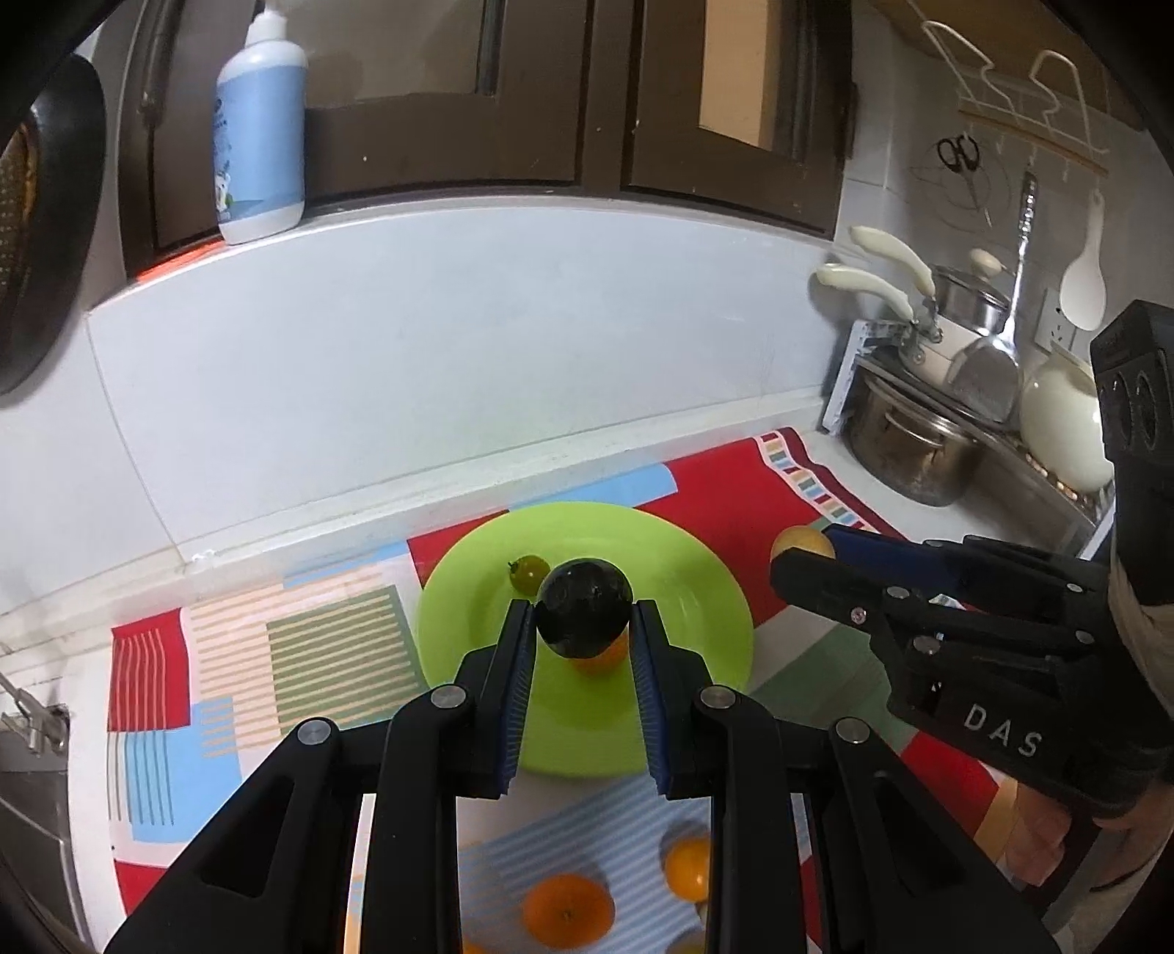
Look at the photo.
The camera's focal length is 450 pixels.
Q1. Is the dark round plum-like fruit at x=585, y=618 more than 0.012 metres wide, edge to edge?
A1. yes

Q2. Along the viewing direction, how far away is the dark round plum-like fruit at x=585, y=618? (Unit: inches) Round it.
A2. 4 inches

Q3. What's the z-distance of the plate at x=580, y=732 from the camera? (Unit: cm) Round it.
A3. 22 centimetres

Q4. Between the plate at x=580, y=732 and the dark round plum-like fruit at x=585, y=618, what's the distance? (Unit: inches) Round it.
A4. 6 inches

